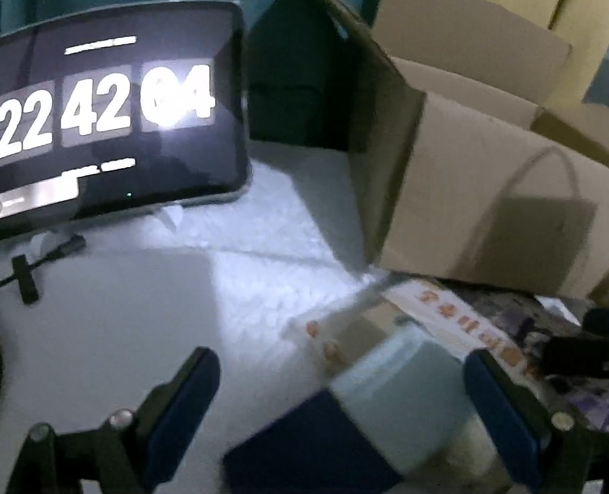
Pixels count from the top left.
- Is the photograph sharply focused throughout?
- No, the image is somewhat soft and grainy, and parts of it are blurred.
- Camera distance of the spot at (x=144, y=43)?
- 8.0 inches
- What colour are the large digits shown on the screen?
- White
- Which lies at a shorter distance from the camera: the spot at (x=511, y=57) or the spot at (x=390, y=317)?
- the spot at (x=390, y=317)
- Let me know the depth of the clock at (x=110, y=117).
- 8.1 inches
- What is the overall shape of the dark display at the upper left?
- Rectangular with rounded corners
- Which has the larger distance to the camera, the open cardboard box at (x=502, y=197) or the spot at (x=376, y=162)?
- the spot at (x=376, y=162)
